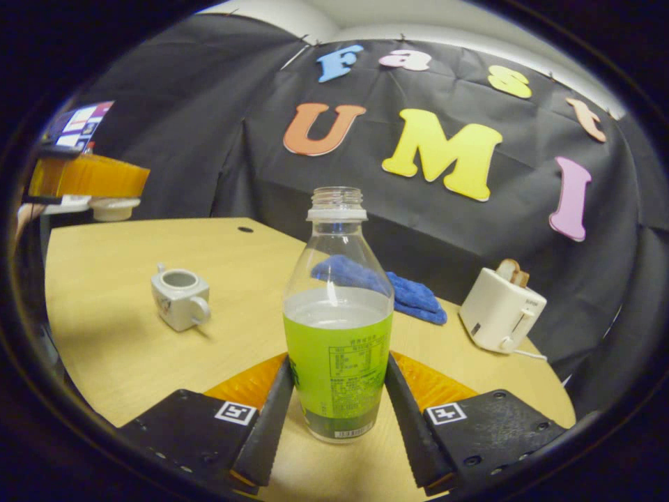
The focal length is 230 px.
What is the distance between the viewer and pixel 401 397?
8.1 cm

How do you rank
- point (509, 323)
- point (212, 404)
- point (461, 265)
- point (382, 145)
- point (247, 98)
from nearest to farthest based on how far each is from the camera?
point (212, 404) < point (509, 323) < point (461, 265) < point (382, 145) < point (247, 98)

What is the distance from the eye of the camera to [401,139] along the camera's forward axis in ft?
2.09

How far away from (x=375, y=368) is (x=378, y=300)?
0.141ft

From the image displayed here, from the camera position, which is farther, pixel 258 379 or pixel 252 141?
pixel 252 141

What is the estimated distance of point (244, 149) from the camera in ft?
3.04

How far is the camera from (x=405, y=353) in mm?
298

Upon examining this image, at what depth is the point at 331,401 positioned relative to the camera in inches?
3.78

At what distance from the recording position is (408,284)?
0.54m

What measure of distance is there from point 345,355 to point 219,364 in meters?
0.18

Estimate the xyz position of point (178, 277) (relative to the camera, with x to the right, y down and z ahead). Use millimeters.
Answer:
(-199, 36, 229)

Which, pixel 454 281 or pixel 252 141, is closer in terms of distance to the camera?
pixel 454 281

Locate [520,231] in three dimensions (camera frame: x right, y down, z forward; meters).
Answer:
(0.542, -0.069, 0.482)

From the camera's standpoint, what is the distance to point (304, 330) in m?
0.10

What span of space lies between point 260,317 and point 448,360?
314 millimetres

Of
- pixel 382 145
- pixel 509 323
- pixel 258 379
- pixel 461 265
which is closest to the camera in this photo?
pixel 258 379

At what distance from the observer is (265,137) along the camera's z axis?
881mm

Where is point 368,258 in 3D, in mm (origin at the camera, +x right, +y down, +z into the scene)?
(17, 4, 108)

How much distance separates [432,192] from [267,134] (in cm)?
78.1

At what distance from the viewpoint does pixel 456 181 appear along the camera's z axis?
1.875 ft

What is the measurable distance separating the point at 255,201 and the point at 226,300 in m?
0.70

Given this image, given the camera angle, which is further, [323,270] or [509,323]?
[509,323]

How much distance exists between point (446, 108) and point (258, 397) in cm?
92.6
